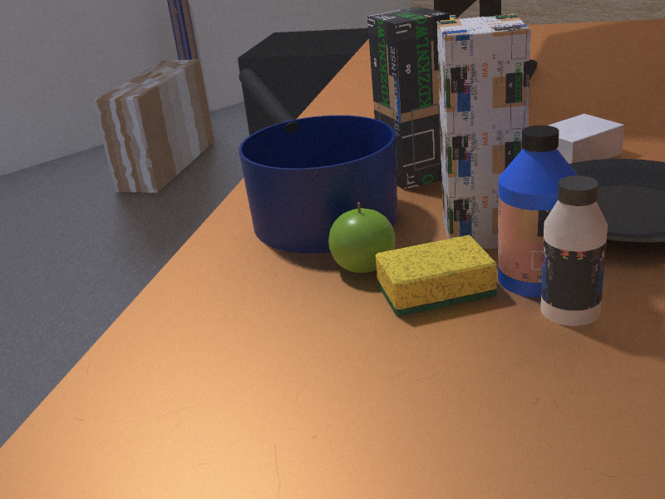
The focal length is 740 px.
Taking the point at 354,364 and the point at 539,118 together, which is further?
the point at 539,118

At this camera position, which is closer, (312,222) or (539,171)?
(539,171)

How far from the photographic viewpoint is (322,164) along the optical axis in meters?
0.90

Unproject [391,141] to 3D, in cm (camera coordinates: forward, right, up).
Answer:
(76.8, 6.2, 11.2)

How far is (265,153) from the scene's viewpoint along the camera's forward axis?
857 mm

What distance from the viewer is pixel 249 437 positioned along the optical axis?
1.731 feet

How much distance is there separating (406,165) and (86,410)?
0.47 meters

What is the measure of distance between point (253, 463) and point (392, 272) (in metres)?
0.22

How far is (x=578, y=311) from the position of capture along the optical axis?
0.60 m

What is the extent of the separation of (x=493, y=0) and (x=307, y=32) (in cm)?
176.9

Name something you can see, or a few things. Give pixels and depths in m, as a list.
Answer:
- sponge [435, 274]: 0.638 m
- bottle [528, 208]: 0.616 m
- box [480, 117]: 0.676 m

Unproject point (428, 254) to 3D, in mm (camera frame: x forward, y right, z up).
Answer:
(671, 88, -4)

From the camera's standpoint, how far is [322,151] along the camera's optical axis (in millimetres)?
888

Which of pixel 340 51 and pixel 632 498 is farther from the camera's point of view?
pixel 340 51

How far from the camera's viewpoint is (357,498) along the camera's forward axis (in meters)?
0.47

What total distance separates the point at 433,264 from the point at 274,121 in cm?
33.1

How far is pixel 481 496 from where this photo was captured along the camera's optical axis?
1.505 feet

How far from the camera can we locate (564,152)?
887 mm
